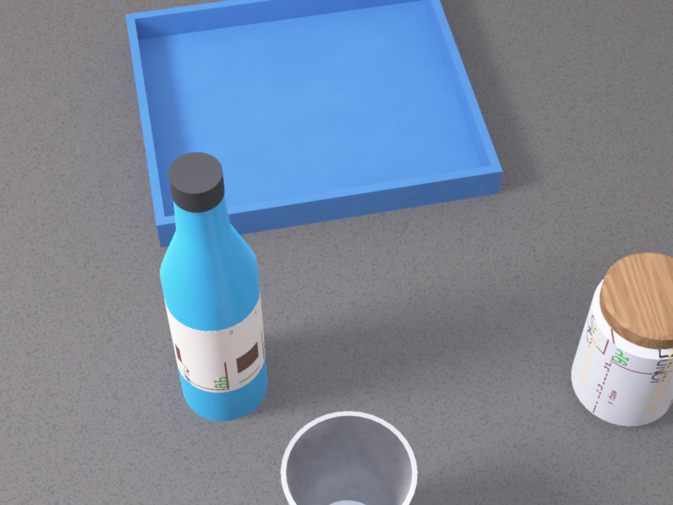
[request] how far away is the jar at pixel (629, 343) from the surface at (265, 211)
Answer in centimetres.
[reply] Going straight from the surface at (265, 211) to the jar at pixel (629, 343) covers 29.7 centimetres.
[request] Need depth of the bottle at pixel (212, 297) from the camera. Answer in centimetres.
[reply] In this image, the depth of the bottle at pixel (212, 297) is roughly 72.9 centimetres.
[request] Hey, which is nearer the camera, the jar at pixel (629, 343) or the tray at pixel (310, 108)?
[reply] The jar at pixel (629, 343) and the tray at pixel (310, 108) differ in depth, and the closer of them is the jar.
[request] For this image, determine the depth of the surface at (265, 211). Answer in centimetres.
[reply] The z-distance from the camera to the surface at (265, 211) is 92.4 centimetres.
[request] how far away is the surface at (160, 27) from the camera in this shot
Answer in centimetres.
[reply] The surface at (160, 27) lies at roughly 105.6 centimetres from the camera.
